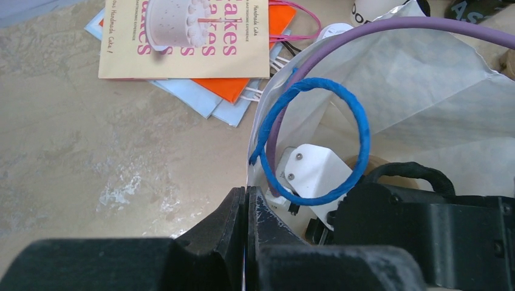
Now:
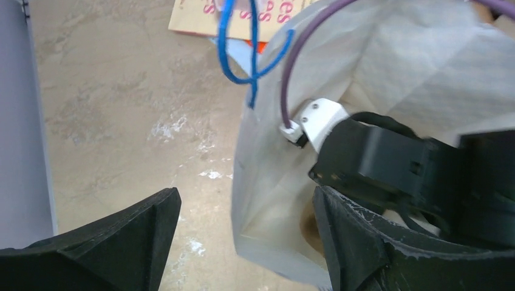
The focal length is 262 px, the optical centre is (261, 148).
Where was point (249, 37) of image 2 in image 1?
[196, 76]
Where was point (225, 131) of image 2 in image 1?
[189, 182]
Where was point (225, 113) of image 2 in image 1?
[185, 162]
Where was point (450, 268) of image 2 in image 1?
on the gripper
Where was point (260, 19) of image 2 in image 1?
[204, 53]
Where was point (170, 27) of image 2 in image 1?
[100, 75]
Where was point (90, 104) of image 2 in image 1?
[10, 183]
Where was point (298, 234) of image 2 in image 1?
hidden
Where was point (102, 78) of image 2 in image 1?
[23, 147]
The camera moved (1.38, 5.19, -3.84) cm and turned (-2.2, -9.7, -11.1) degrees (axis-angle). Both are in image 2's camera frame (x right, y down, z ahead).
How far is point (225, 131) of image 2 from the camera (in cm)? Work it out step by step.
In image 1: (189, 182)
Lens distortion: small
Without the rotation = (189, 182) rotated by (2.2, 9.7, 11.1) degrees = (231, 161)
Disparity in y = 161 - 131 = 30 px
Pixels from centre = 161 - 148 = 13 px
Depth = (focal length × move down - pixels from centre × move ahead) / disparity = (262 × 5.19 - 13 × (-3.84)) / 30 = (1359.78 - (-49.92)) / 30 = 1409.7 / 30 = 47.0 cm
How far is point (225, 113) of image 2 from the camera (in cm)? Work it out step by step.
In image 1: (185, 162)
Lens distortion: small
Without the rotation = (185, 162) rotated by (2.2, 9.7, 11.1) degrees = (231, 141)
Disparity in y = 141 - 113 = 28 px
Pixels from centre = 141 - 148 = -7 px
Depth = (focal length × move down - pixels from centre × move ahead) / disparity = (262 × 5.19 - (-7) × (-3.84)) / 28 = (1359.78 - 26.88) / 28 = 1332.9 / 28 = 47.6 cm
